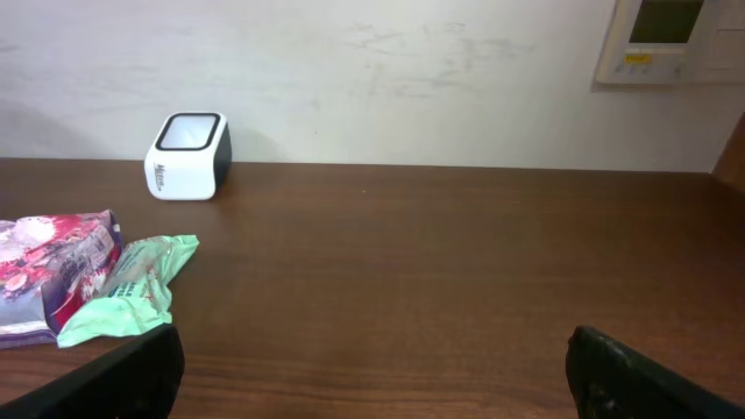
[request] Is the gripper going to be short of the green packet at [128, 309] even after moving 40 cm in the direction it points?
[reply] No.
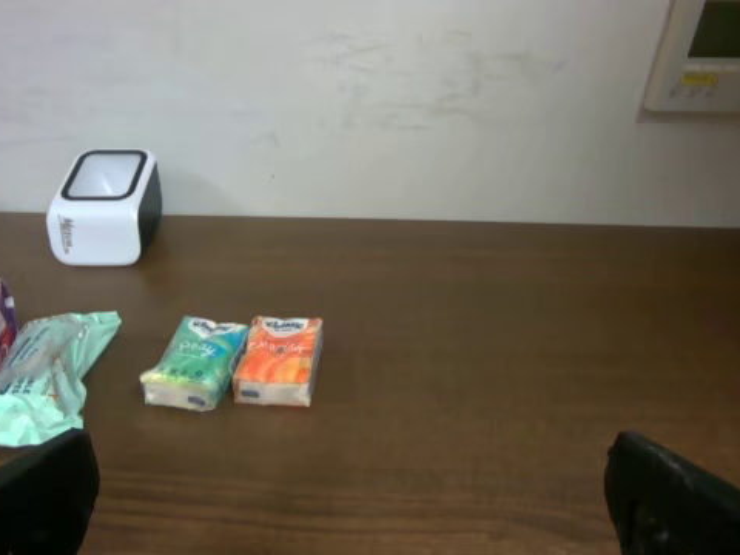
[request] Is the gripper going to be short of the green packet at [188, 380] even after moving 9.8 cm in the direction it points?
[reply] Yes.
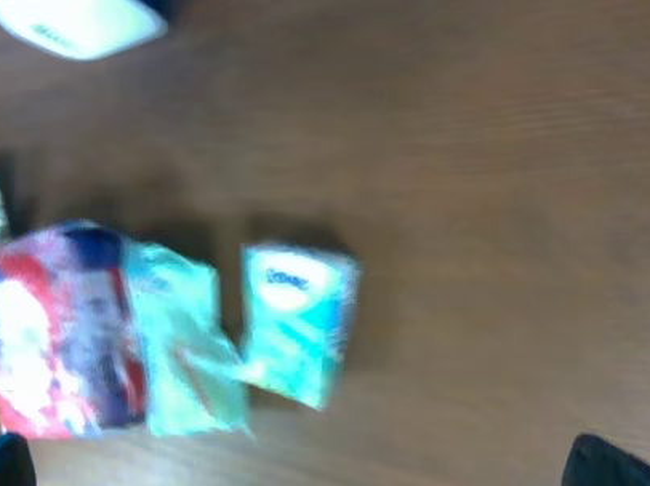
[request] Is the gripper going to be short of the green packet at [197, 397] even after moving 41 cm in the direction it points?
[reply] No.
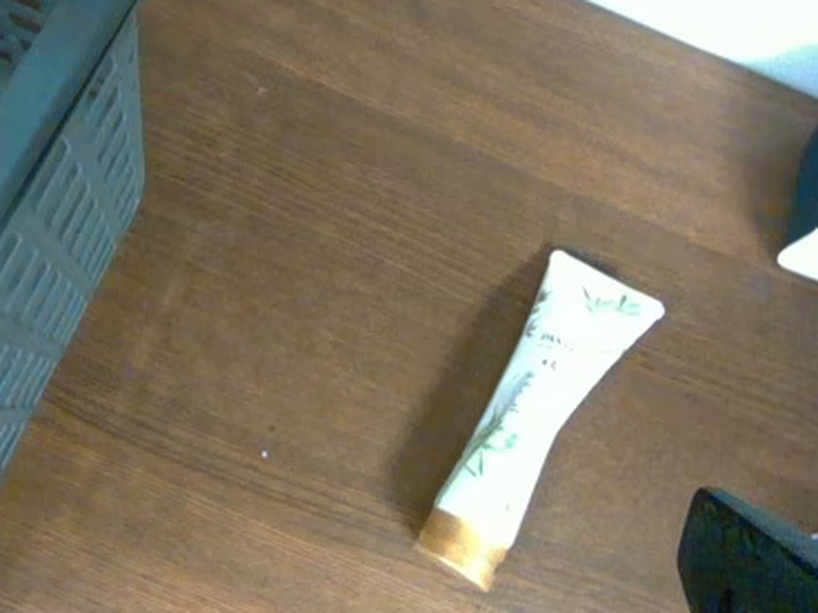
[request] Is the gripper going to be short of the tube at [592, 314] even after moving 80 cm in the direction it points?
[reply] No.
